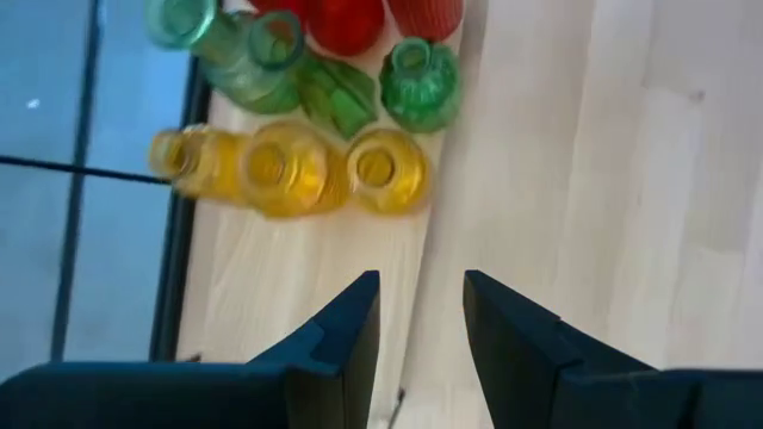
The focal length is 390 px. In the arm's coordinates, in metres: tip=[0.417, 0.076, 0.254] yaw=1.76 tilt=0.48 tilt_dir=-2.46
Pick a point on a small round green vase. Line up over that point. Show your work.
Small round green vase: pixel (420, 78)
Going straight down, the gripper lands at: (462, 257)
Error right in the image: about -0.022 m
Error up in the image: about 0.126 m
Image right, in the arm's axes = (cos(yaw), sin(yaw)) = (cos(1.76), sin(1.76)) = (-0.188, 0.982)
Image up, in the arm's axes = (-sin(yaw), cos(yaw)) = (-0.982, -0.188)
Move = error right * image right + error up * image up = -0.022 * (-0.188, 0.982) + 0.126 * (-0.982, -0.188) = (-0.120, -0.045) m
Target = tip + move = (0.417, 0.076) + (-0.120, -0.045) = (0.297, 0.031) m
Distance to move = sqrt((-0.120)^2 + (-0.045)^2) = 0.128 m
Lined up before the move (within 0.02 m)? 0.128 >= 0.02, so no
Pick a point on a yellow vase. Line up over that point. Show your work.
Yellow vase: pixel (388, 161)
Going straight down, the gripper lands at: (462, 257)
Error right in the image: about -0.040 m
Error up in the image: about 0.066 m
Image right, in the arm's axes = (cos(yaw), sin(yaw)) = (cos(1.76), sin(1.76)) = (-0.188, 0.982)
Image up, in the arm's axes = (-sin(yaw), cos(yaw)) = (-0.982, -0.188)
Move = error right * image right + error up * image up = -0.040 * (-0.188, 0.982) + 0.066 * (-0.982, -0.188) = (-0.057, -0.052) m
Target = tip + move = (0.417, 0.076) + (-0.057, -0.052) = (0.360, 0.024) m
Distance to move = sqrt((-0.057)^2 + (-0.052)^2) = 0.077 m
Lined up before the move (within 0.02 m)? 0.077 >= 0.02, so no
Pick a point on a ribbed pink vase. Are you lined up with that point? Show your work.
Ribbed pink vase: pixel (422, 19)
Going straight down, the gripper lands at: (462, 257)
Error right in the image: about -0.024 m
Error up in the image: about 0.185 m
Image right, in the arm's axes = (cos(yaw), sin(yaw)) = (cos(1.76), sin(1.76)) = (-0.188, 0.982)
Image up, in the arm's axes = (-sin(yaw), cos(yaw)) = (-0.982, -0.188)
Move = error right * image right + error up * image up = -0.024 * (-0.188, 0.982) + 0.185 * (-0.982, -0.188) = (-0.177, -0.058) m
Target = tip + move = (0.417, 0.076) + (-0.177, -0.058) = (0.240, 0.018) m
Distance to move = sqrt((-0.177)^2 + (-0.058)^2) = 0.186 m
Lined up (within 0.02 m)? 0.186 >= 0.02, so no
